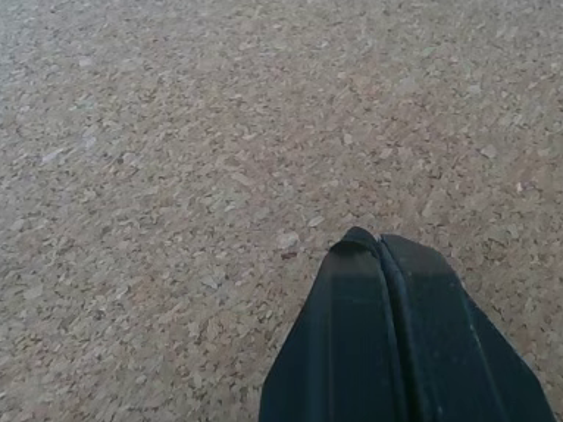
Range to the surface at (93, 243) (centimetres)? 11.9cm.
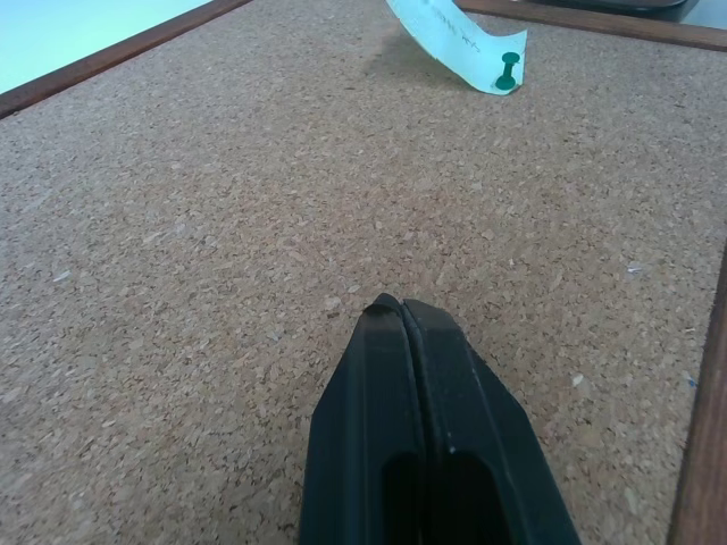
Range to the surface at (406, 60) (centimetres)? 20.3cm.
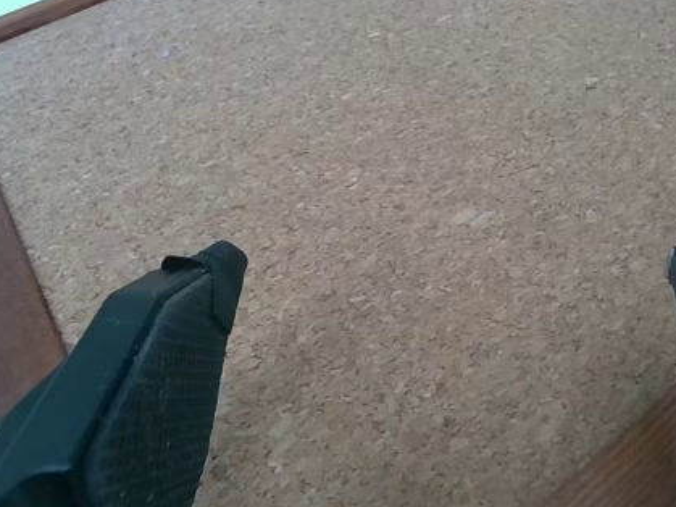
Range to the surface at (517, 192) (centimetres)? 16.0cm.
